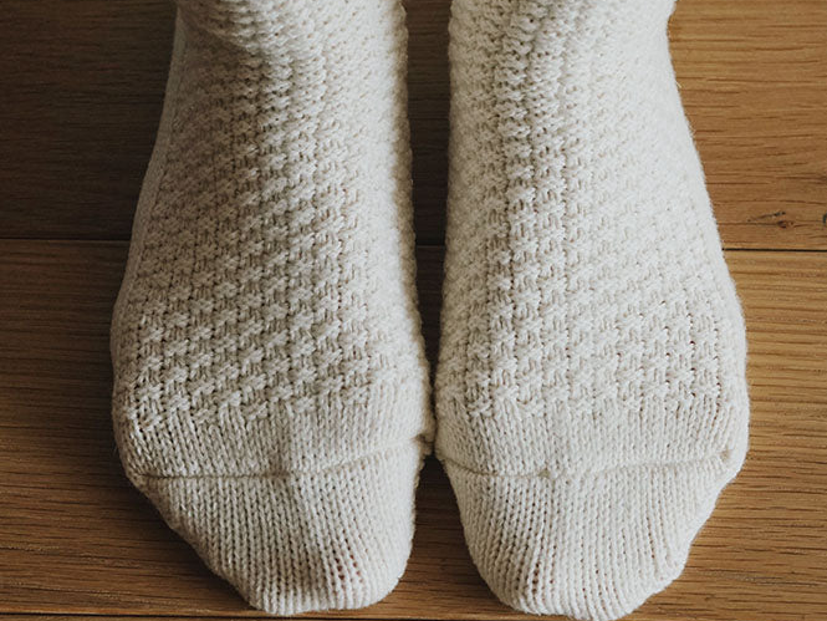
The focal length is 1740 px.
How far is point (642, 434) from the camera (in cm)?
53.0
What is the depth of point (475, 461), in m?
0.530
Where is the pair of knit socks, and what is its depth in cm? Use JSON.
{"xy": [525, 270], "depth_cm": 52.6}
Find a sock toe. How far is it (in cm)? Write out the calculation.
Location: (586, 532)
Edge pixels: (471, 549), (708, 517)
Size in pixels = √((708 − 471)² + (549 − 517)²) = 239 px
Real size ≈ 7.3 cm
Distance = focal length × real size / size in pixels = 1740 × 7.3 / 239 = 53.1 cm
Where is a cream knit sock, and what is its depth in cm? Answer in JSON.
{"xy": [582, 244], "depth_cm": 52.7}
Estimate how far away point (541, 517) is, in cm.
53.0
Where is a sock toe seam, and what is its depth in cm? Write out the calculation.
Location: (272, 473)
Edge pixels: (133, 480), (422, 453)
Size in pixels = √((422 − 133)² + (480 − 453)²) = 290 px
Real size ≈ 8.9 cm
Distance = focal length × real size / size in pixels = 1740 × 8.9 / 290 = 53.4 cm
